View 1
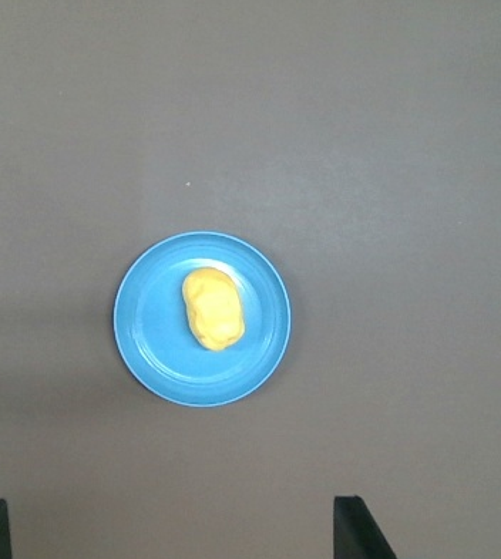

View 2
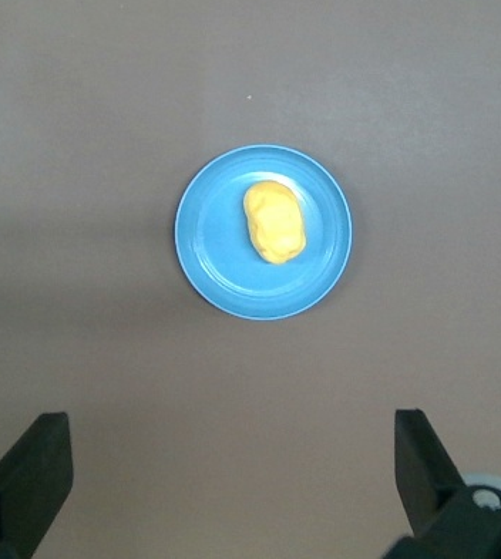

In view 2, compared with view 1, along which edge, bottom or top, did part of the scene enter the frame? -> bottom
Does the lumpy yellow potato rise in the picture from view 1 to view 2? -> yes
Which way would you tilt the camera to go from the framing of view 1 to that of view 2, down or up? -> down
